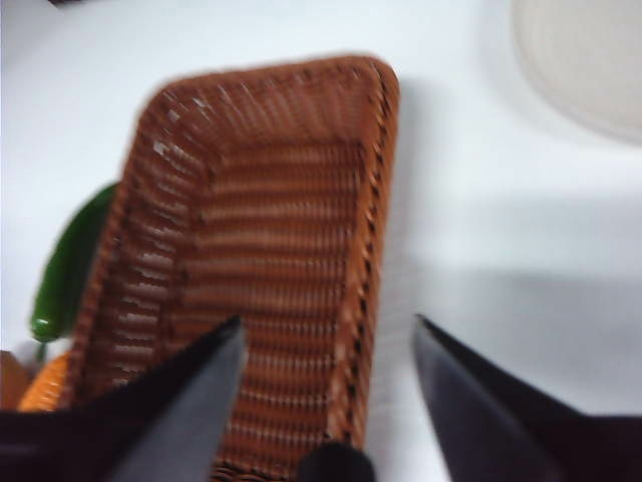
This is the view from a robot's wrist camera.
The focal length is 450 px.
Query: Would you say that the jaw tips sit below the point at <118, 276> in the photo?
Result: yes
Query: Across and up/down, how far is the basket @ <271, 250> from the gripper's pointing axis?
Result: left 4.0 centimeters; down 4.8 centimeters
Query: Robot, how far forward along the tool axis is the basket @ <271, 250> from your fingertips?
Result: 18.4 centimeters
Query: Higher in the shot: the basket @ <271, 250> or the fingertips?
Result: the basket @ <271, 250>
